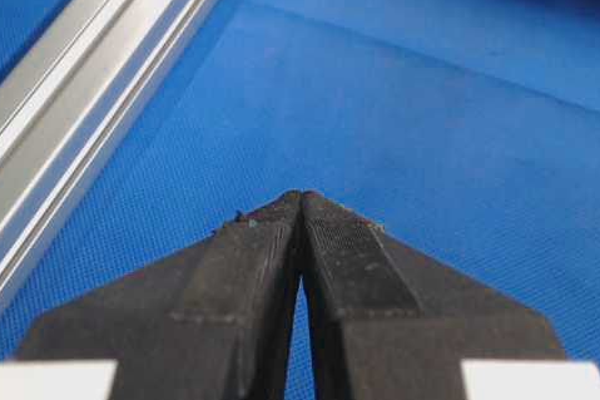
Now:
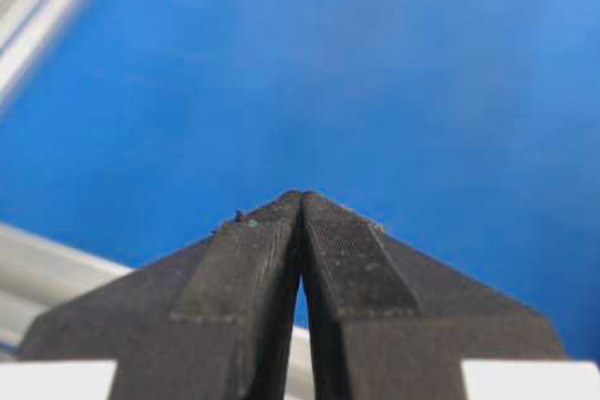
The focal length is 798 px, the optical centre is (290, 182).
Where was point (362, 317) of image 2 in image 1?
on the gripper
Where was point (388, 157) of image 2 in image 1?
out of view
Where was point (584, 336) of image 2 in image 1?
out of view
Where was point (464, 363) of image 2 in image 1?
on the gripper
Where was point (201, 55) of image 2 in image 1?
hidden
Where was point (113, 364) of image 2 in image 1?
on the gripper
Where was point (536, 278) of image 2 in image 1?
out of view
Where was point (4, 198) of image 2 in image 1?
out of view
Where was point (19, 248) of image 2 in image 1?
out of view
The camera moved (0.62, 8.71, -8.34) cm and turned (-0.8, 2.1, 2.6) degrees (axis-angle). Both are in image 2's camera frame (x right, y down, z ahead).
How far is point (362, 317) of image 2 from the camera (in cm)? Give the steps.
Same point in image 1: it moves with the camera, so can't triangulate
Depth by eye ≈ 7.7 cm
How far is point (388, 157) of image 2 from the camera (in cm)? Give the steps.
Same point in image 1: out of view, so can't triangulate
Depth by eye ≈ 26.6 cm
